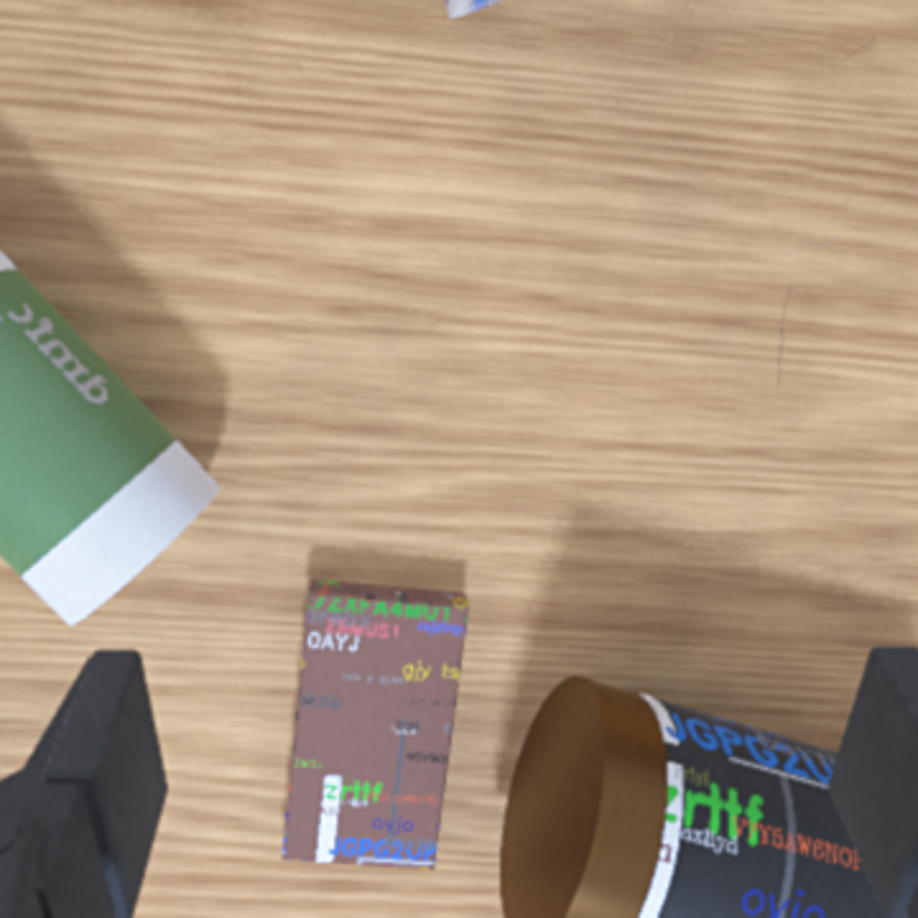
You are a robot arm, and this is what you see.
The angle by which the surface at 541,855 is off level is 90 deg.
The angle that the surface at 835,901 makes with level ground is 21 deg.
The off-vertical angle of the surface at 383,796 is 90 deg.
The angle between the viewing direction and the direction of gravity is 13 deg.
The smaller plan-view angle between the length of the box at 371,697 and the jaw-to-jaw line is 83 deg.
